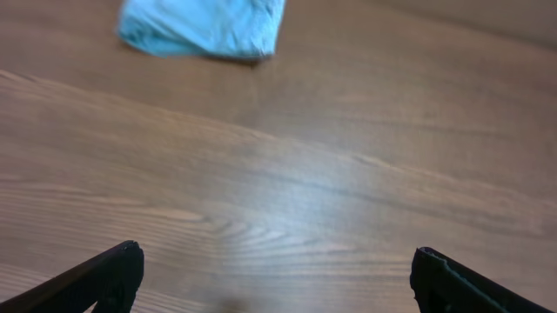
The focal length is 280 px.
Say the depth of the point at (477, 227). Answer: Approximately 50.5 cm.
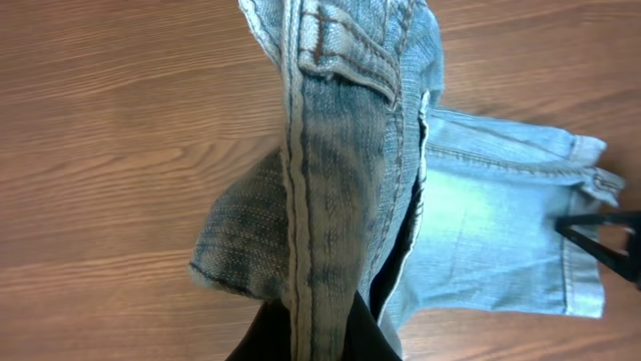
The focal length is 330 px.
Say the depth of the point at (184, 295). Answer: Approximately 39.8 cm.
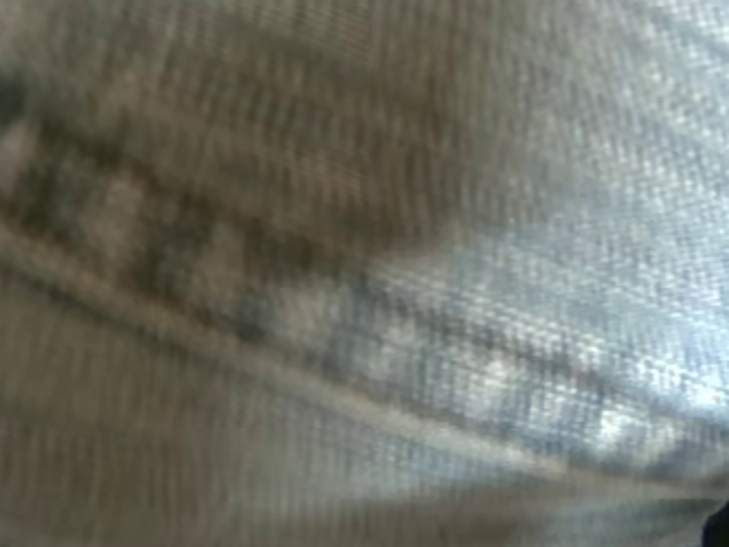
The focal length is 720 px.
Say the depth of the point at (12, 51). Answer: Approximately 9.4 cm.
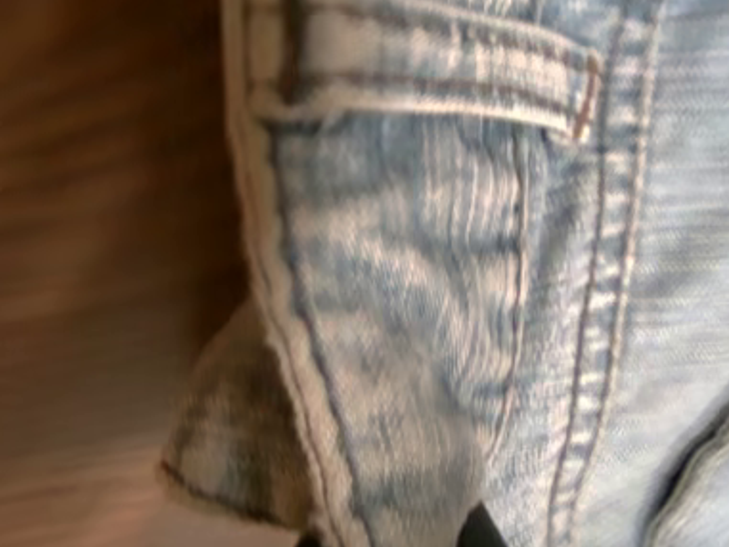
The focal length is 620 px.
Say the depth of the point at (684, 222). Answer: Approximately 17.2 cm.
